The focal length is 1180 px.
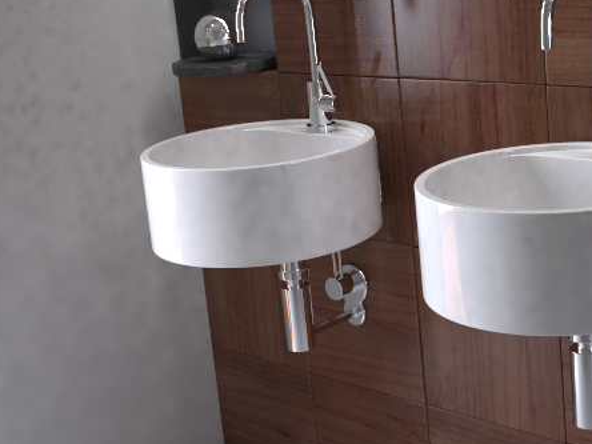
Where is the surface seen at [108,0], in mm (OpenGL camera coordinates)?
(-378, 448, -2414)

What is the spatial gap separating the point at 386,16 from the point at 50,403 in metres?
1.03

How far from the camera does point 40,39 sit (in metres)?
2.32

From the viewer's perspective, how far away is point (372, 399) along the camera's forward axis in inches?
93.7

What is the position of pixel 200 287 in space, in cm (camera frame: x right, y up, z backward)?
(-21, -14, -268)

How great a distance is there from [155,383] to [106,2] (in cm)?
82

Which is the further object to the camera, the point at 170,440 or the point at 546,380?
the point at 170,440

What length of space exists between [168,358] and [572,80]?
3.89 feet

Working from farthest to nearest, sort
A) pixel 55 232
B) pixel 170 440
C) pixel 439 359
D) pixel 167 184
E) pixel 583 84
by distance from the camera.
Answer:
pixel 170 440, pixel 55 232, pixel 439 359, pixel 167 184, pixel 583 84

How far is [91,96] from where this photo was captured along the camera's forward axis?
2415 mm

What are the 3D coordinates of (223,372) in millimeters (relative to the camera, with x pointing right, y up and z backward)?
(-162, -339, -2716)

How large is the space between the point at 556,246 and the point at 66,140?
121 centimetres

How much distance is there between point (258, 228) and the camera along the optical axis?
76.3 inches

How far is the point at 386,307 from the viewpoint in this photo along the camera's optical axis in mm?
2282

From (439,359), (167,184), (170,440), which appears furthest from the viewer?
(170,440)

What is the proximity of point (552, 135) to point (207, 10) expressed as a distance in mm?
983

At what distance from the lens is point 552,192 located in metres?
1.83

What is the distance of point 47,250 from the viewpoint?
2389 mm

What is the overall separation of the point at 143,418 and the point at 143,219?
17.0 inches

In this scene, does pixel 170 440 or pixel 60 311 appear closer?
pixel 60 311

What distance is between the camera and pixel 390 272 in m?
2.25

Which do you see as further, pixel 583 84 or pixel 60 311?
pixel 60 311

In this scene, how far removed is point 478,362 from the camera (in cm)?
215
